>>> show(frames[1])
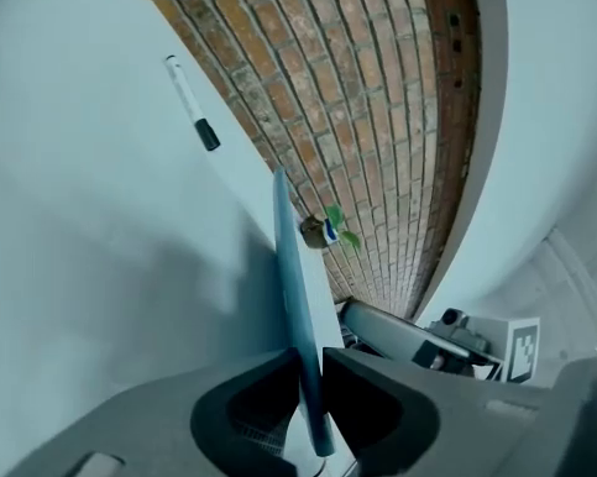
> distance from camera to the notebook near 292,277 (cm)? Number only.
11.1
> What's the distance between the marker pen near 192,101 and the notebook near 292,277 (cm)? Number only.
24.1
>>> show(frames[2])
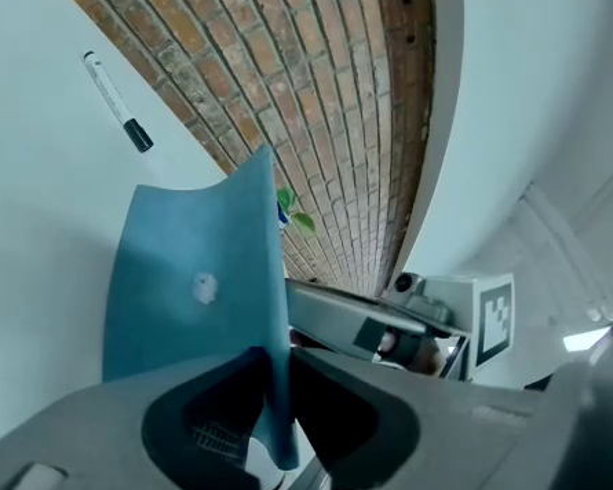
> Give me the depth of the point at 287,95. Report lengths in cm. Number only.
46.3
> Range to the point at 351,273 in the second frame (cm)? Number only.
176.1
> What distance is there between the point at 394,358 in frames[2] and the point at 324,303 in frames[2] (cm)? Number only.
6.5
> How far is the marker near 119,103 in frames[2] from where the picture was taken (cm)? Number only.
14.6
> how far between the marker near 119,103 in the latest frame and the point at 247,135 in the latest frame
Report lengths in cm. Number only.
39.4
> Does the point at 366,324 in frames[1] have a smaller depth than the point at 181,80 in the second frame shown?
yes
